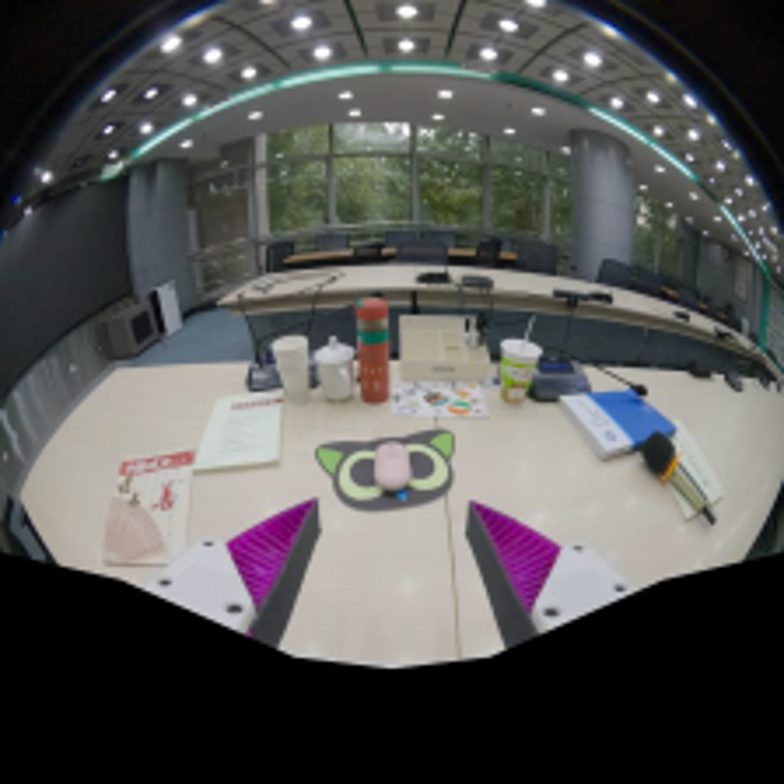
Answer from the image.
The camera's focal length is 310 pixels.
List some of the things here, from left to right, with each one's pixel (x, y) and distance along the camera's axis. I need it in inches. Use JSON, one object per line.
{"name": "pale green booklet", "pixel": [243, 428], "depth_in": 22.8}
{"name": "white lidded mug", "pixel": [292, 351], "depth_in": 23.7}
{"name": "white lidded mug", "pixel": [334, 362], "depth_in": 24.4}
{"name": "cat face mouse pad", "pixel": [348, 463], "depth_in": 20.2}
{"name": "red thermos bottle", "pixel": [372, 313], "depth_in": 22.7}
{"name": "pink computer mouse", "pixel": [390, 460], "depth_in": 18.5}
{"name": "beige box", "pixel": [432, 348], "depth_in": 30.2}
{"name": "colorful sticker sheet", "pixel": [463, 400], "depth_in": 26.7}
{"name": "white paper cup", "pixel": [519, 358], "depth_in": 23.0}
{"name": "blue book", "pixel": [614, 421], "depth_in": 21.4}

